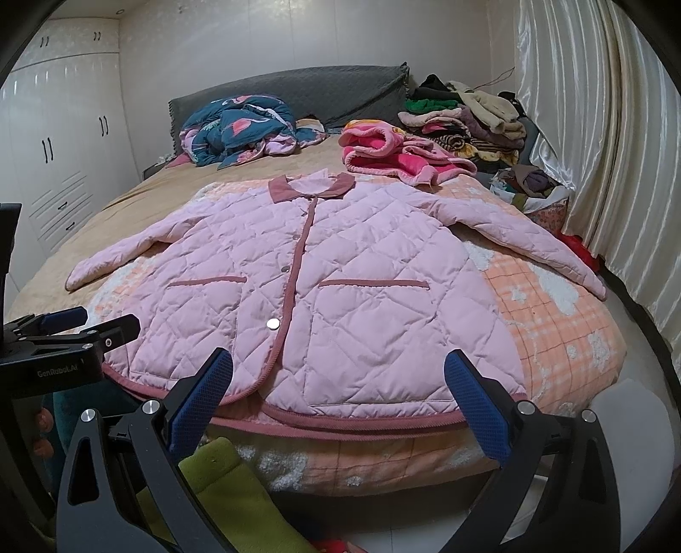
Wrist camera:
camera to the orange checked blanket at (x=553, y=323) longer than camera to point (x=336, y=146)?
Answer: no
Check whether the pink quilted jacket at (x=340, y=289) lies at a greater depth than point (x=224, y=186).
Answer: no
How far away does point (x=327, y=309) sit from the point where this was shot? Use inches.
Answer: 12.0 inches
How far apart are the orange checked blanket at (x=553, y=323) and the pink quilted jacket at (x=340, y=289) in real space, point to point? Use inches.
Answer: 12.7 inches
